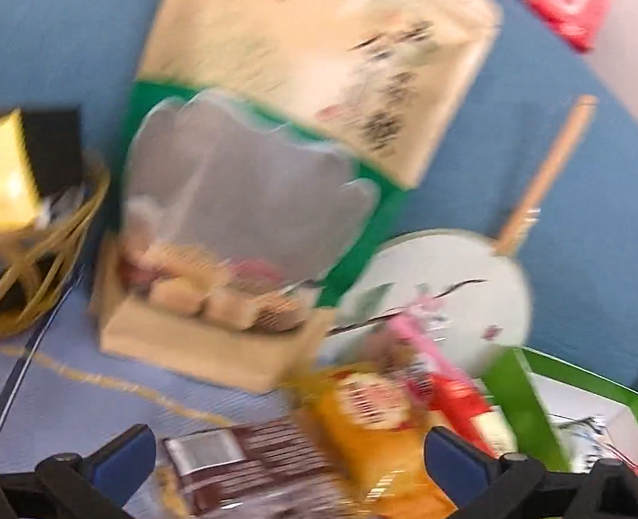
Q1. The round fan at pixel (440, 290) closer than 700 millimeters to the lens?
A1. Yes.

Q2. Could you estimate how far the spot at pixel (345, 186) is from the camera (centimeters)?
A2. 23.2

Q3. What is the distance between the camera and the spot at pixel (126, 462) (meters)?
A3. 0.096

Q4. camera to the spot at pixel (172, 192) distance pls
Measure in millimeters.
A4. 204

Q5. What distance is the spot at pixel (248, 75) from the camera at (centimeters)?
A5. 20.0

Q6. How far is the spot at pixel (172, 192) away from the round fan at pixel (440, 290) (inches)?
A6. 8.2

